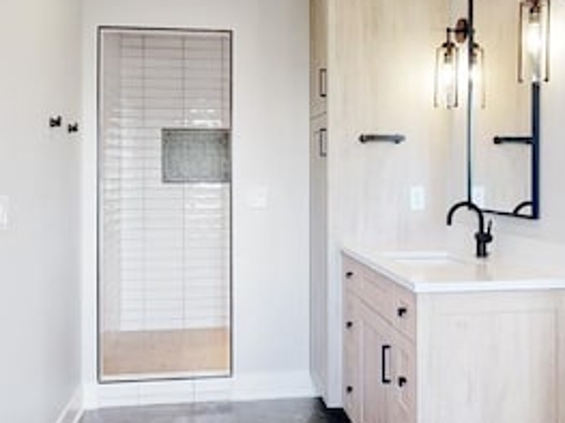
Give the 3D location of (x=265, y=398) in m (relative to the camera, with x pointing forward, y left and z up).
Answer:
(3.88, 0.09, -1.08)

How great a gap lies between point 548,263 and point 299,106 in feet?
6.38

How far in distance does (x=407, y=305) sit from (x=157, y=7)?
2414 millimetres

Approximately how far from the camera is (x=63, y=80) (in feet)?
10.6

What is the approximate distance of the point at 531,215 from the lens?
246 cm

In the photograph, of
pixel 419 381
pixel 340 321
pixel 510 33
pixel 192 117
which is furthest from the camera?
pixel 192 117

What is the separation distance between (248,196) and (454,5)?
5.20 feet

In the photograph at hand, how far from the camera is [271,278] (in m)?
3.91

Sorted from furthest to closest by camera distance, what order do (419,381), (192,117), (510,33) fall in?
(192,117)
(510,33)
(419,381)

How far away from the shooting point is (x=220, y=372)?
404 cm

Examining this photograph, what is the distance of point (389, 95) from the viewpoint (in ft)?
10.9

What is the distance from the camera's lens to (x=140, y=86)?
168 inches

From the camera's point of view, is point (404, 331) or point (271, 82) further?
point (271, 82)

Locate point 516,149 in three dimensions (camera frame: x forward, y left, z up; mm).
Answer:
(2578, -949, 254)

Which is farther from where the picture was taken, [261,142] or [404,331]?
[261,142]

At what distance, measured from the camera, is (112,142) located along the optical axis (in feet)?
13.9

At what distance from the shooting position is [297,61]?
12.7 ft

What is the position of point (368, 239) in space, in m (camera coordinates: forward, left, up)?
(3.37, -0.45, -0.14)

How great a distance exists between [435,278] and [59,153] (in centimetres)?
192

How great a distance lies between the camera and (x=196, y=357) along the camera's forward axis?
4.29 meters

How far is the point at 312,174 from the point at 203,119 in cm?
96

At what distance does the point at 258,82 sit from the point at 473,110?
1.36 m
